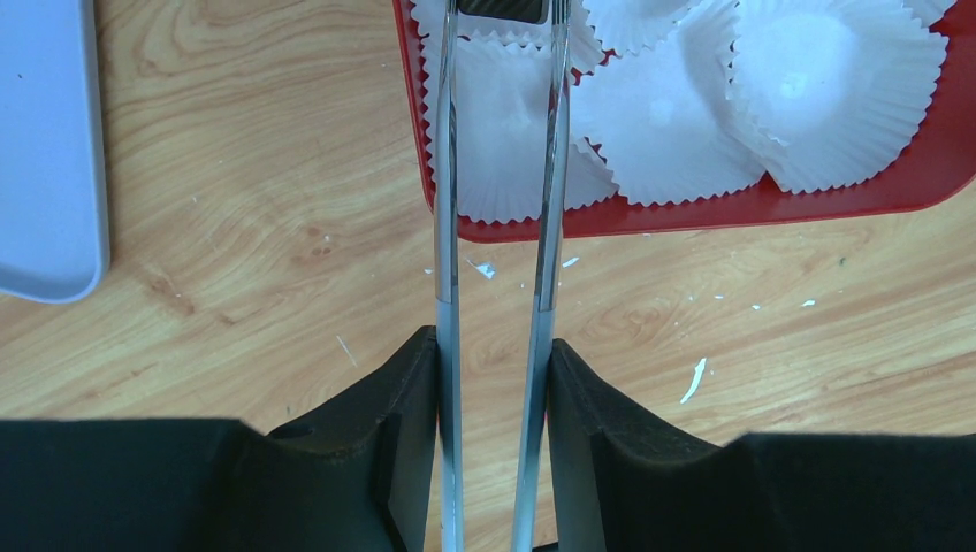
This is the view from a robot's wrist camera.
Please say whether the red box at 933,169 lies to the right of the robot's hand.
yes
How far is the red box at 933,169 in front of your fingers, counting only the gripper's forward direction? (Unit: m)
0.061 m
